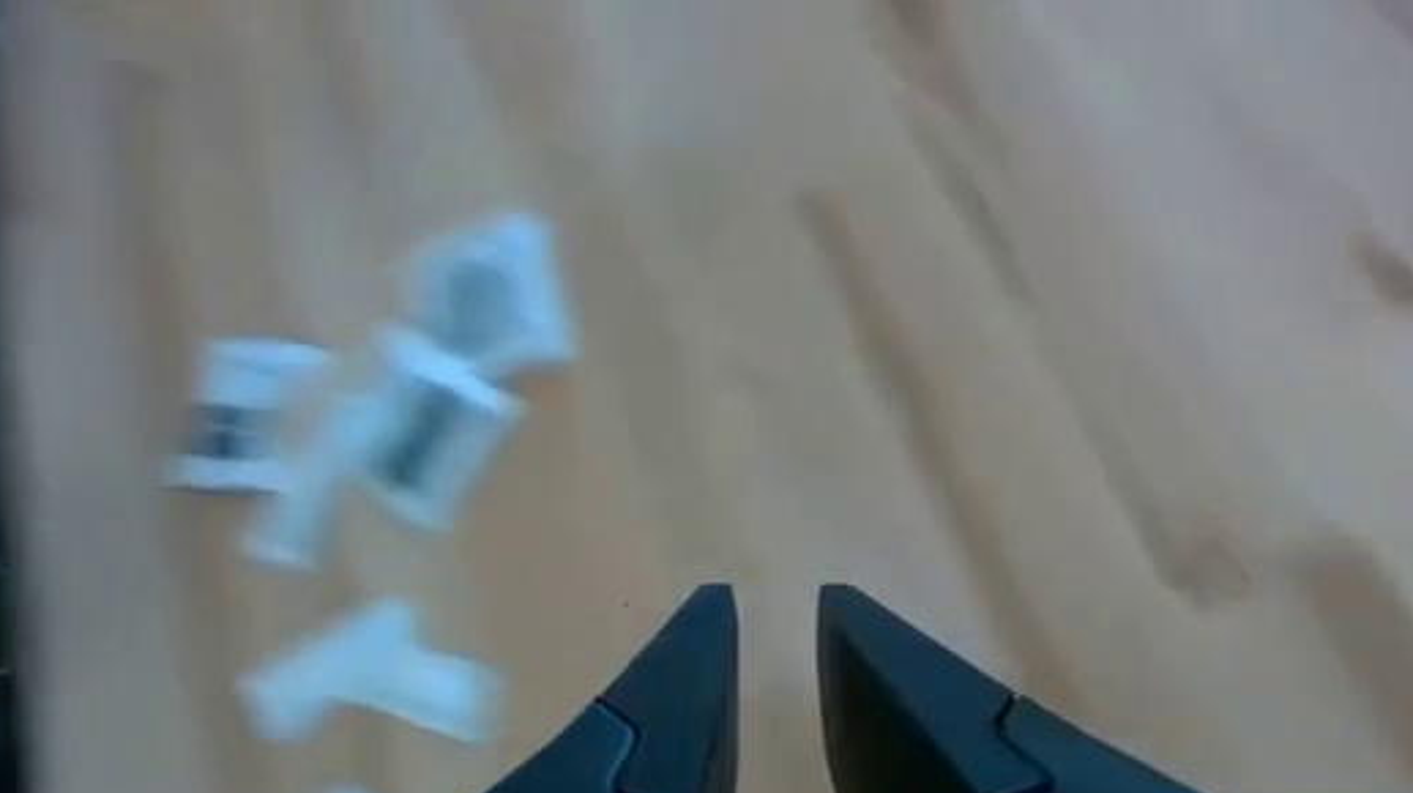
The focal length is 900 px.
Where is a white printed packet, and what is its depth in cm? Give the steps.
Location: (258, 373)
Edge pixels: (225, 489), (271, 340)
Size in pixels = √((271 - 225)² + (489 - 340)²) = 156 px
Real size ≈ 5.6 cm
Depth = focal length × real size / size in pixels = 900 × 5.6 / 156 = 32.3 cm
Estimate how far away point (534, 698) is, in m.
0.261
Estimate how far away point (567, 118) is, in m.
0.312
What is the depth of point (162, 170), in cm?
37.1
